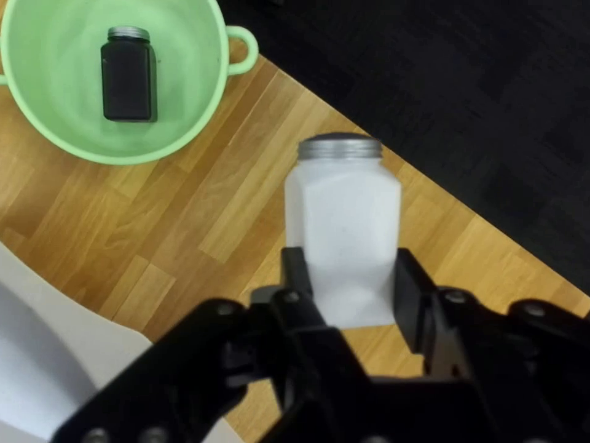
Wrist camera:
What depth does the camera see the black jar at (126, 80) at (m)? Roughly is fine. 0.33 meters
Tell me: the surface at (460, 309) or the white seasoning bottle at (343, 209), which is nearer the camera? the surface at (460, 309)
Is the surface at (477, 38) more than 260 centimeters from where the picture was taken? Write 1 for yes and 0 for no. 0
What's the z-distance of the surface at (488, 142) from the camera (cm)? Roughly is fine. 125 centimeters
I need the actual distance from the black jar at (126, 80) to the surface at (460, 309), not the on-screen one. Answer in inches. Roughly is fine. 12 inches
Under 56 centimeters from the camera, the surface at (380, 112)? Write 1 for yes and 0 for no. 0
